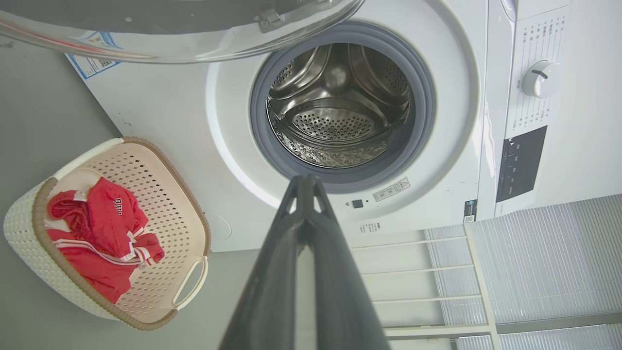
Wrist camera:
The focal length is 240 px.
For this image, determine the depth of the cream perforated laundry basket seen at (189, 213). 53.1 centimetres
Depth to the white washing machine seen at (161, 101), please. 45.6 centimetres
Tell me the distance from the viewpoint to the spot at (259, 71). 43.1 centimetres
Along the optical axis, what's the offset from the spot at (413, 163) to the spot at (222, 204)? 10.3 centimetres
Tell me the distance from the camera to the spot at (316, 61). 75.0 centimetres
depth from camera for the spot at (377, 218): 55.8 centimetres
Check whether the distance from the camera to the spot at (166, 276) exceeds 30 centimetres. yes
